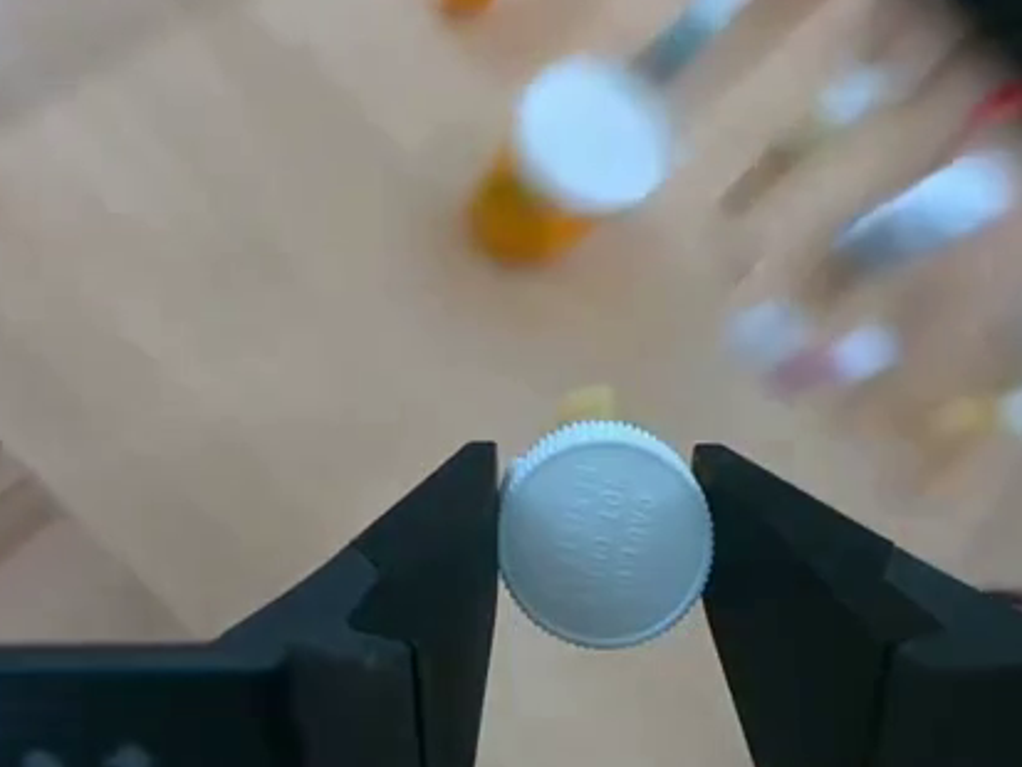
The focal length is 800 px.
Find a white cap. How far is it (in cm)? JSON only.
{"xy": [607, 535], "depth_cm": 9.4}
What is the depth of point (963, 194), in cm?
44.8
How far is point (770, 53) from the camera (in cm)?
53.8
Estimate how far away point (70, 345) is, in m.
0.23
